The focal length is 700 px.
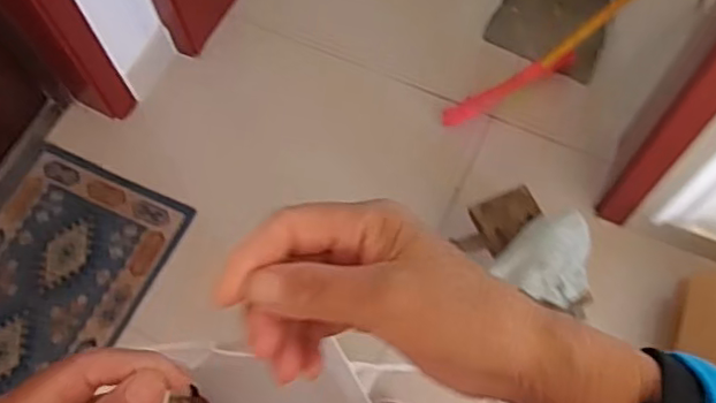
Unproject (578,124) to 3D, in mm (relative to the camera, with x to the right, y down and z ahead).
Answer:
(532, -185, 1684)

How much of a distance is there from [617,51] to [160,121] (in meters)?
1.095

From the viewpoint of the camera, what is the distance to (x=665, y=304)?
1.410 m

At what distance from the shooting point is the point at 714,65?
1003mm

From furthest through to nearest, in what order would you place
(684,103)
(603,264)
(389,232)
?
(603,264) > (684,103) > (389,232)

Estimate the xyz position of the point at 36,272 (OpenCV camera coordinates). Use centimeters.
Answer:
(-69.1, 15.2, 149.9)

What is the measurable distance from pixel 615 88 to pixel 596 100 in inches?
1.96

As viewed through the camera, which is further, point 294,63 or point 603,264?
point 294,63

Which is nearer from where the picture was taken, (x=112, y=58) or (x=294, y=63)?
(x=112, y=58)

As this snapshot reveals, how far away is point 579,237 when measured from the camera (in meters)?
1.265

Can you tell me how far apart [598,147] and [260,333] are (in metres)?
1.602

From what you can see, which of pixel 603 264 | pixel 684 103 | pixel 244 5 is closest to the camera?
pixel 684 103

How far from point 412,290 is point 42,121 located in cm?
152.6

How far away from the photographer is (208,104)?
1.749m

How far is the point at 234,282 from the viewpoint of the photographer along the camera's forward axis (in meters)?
0.276

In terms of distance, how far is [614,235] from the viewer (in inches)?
58.74

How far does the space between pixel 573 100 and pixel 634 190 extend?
344mm

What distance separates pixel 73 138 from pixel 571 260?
1.133 m

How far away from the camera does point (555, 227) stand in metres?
1.256

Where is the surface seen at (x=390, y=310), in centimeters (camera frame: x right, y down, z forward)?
(1.3, 4.2, 27.0)

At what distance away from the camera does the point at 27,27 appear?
146.5cm

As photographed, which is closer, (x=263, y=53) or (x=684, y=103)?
(x=684, y=103)

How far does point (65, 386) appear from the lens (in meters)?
0.292
